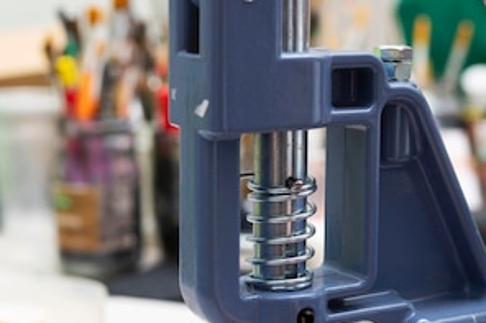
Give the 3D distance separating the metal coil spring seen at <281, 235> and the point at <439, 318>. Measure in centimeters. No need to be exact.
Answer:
approximately 8 cm
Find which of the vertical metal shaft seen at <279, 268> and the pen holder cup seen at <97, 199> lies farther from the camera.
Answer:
the pen holder cup
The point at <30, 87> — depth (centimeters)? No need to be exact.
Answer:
approximately 117 cm
